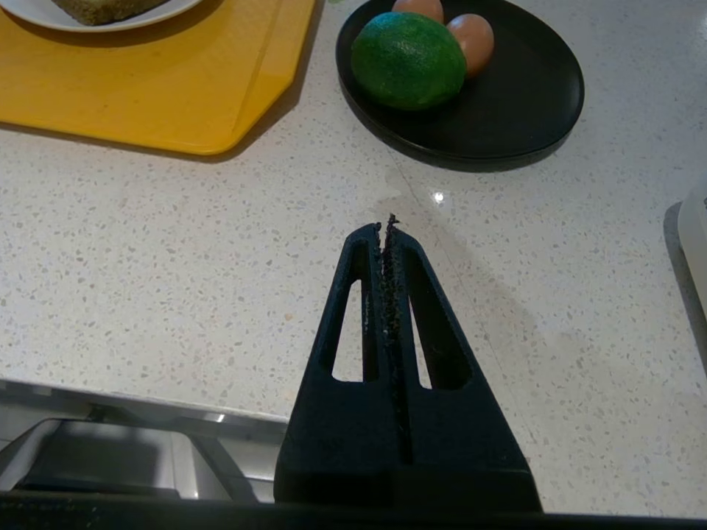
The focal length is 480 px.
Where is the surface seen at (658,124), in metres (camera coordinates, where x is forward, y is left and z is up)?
(0.379, -0.239, 0.110)

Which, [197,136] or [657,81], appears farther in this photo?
[657,81]

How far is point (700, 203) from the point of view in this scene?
293mm

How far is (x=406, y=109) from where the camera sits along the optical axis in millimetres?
327

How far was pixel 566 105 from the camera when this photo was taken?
359mm

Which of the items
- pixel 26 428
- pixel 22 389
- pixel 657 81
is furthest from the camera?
pixel 26 428

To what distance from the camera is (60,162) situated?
0.302 metres

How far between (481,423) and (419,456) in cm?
1.2

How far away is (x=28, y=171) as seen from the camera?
297mm

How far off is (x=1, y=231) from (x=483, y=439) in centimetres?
31.1

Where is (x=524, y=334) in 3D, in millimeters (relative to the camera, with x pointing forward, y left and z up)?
(285, -101, -41)

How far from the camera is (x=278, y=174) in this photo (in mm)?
316

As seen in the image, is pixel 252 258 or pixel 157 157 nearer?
pixel 252 258

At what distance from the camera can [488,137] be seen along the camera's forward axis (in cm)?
33.9

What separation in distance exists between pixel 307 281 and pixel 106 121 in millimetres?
183

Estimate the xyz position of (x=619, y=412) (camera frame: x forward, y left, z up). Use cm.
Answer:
(27.1, -14.9, -8.3)

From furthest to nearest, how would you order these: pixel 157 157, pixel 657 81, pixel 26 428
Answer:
1. pixel 26 428
2. pixel 657 81
3. pixel 157 157

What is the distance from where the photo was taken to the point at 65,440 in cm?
69.7

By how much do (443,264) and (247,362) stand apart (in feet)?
0.433

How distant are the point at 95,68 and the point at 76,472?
57.8cm

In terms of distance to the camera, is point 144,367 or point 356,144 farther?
point 356,144

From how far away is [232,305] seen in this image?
27.1 cm

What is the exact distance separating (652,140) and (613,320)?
166mm
